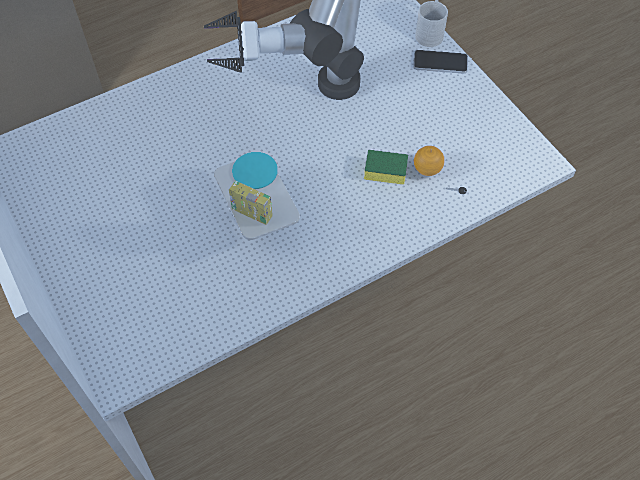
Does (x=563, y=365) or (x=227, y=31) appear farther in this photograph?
(x=227, y=31)

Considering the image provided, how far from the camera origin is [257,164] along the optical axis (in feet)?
5.950

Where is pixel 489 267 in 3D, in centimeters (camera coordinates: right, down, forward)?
(58.8, 9.5, 275.1)

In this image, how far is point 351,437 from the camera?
2436 millimetres

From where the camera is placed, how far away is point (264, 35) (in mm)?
1645

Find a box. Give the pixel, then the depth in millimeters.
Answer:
[250,202], 1685 millimeters

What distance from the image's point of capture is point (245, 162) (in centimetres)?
181.7

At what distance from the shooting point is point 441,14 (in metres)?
2.120

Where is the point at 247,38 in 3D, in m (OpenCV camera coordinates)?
(-0.150, -0.416, 1.637)

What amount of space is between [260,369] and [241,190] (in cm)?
101.3

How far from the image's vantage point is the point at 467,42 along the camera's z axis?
10.907ft

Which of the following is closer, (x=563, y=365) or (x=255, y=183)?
(x=255, y=183)

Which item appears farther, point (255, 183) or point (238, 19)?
point (255, 183)

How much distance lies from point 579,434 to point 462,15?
6.072 feet

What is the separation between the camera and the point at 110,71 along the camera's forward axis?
127.71 inches

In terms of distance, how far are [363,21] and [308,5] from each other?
4.372 ft

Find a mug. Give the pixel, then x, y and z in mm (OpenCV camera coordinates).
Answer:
[431, 23], at (291, -565, 2068)

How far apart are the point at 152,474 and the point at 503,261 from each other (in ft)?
4.461

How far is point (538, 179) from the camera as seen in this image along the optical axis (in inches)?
74.99
